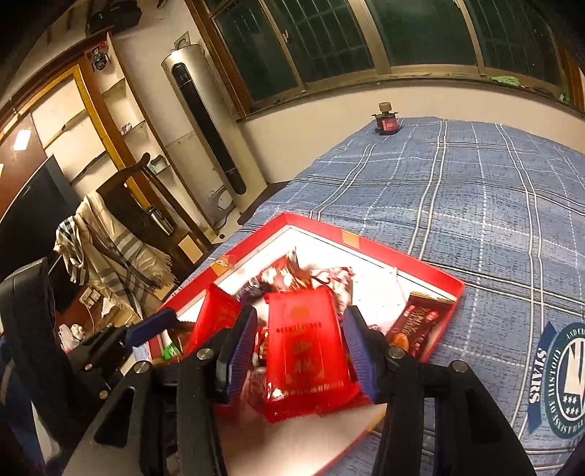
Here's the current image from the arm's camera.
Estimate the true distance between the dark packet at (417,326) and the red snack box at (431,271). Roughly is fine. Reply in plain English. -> Around 6 cm.
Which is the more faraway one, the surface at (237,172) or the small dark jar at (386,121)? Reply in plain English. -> Farther: the surface at (237,172)
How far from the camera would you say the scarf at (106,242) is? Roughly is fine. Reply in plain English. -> It's roughly 52 cm from the lens.
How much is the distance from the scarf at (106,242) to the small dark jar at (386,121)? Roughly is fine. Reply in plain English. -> Roughly 90 cm in a straight line.
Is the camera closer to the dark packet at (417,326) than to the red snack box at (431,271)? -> yes
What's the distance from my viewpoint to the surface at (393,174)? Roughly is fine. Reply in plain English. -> Somewhere near 34 cm.
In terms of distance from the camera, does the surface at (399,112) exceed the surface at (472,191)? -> yes
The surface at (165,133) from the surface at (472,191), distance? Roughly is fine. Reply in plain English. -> Somewhere around 211 cm.
